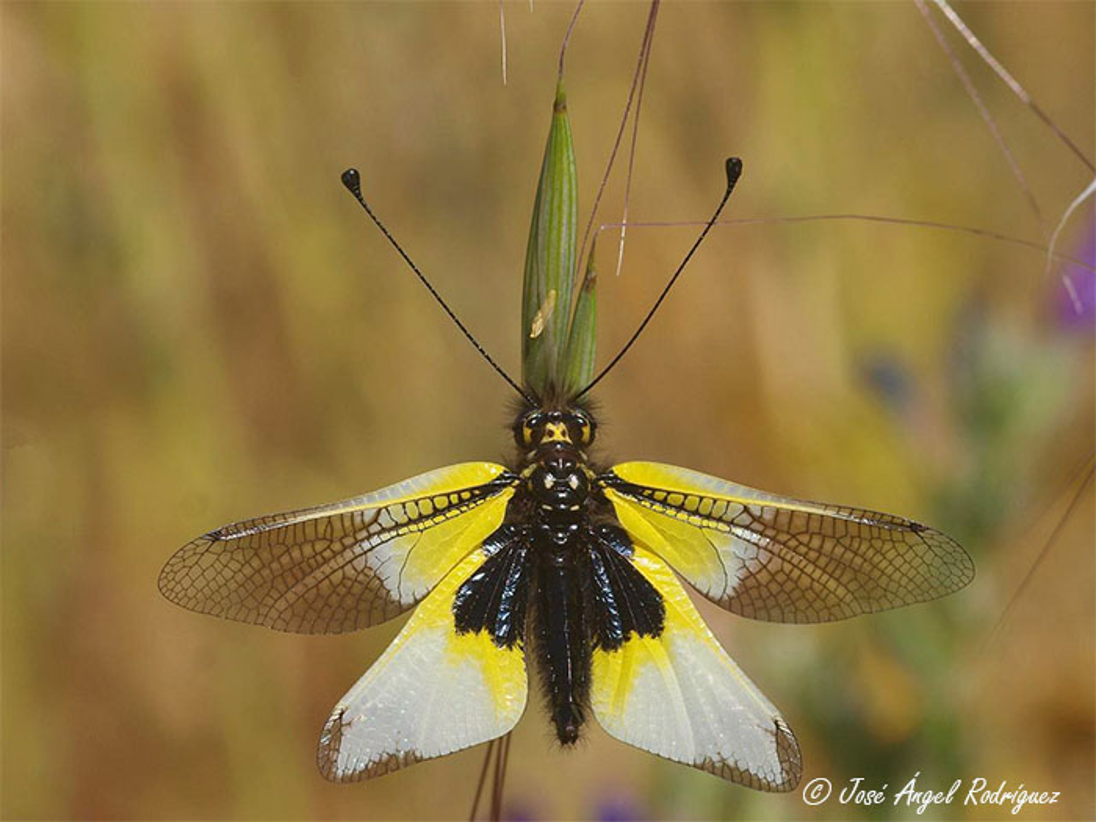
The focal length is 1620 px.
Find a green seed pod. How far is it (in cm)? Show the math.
Pixel: (550, 260)
Edge pixels: (540, 395), (562, 85)
Apparent span = √((562 - 540)² + (395 - 85)²) = 311 px
Actual span ≈ 1.9 cm
Depth = focal length · actual span / apparent span = 1620 · 1.9 / 311 = 9.9 cm
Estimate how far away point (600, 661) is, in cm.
10.6
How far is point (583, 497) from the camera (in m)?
0.102
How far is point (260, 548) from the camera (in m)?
0.101
